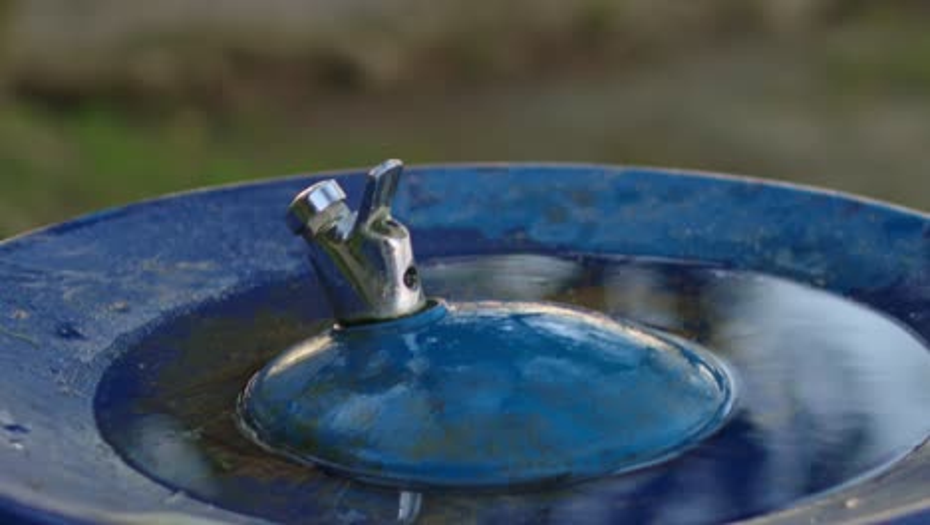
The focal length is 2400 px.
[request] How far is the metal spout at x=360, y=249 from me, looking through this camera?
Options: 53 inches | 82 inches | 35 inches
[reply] 35 inches
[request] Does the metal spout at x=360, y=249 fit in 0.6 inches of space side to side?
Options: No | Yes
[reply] No
